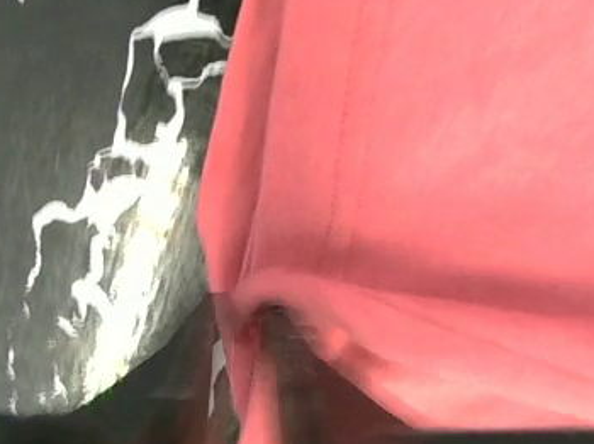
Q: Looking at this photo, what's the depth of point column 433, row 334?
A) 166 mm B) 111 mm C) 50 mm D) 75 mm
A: A
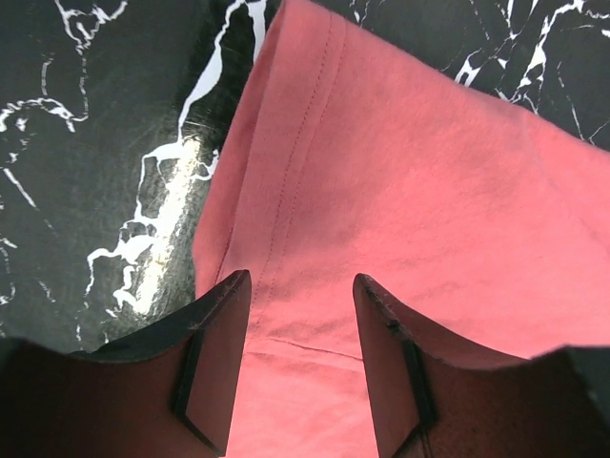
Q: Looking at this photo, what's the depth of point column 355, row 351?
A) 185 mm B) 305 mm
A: A
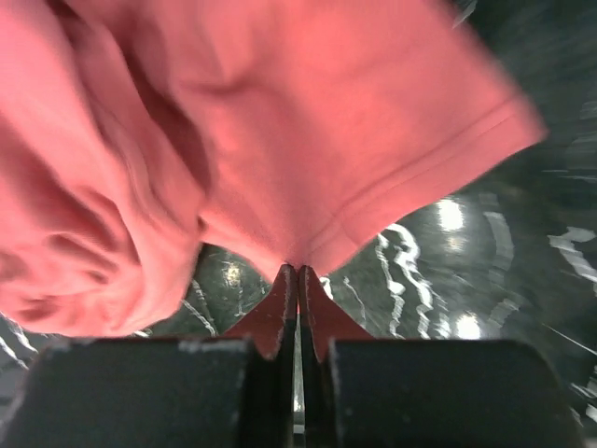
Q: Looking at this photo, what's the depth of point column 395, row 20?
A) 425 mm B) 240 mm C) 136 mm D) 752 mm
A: C
